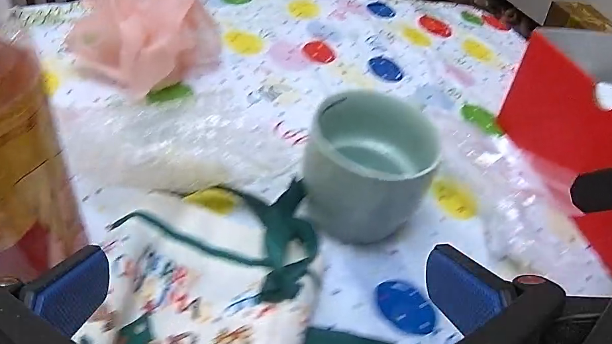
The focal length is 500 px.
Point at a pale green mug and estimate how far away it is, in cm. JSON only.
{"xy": [366, 205], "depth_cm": 28.7}
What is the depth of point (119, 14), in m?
0.39
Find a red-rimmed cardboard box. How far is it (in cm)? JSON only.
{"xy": [554, 116], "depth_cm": 37.7}
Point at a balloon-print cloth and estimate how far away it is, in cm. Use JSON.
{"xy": [293, 43], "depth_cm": 52.2}
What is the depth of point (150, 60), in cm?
39.8
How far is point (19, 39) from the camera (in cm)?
19.0
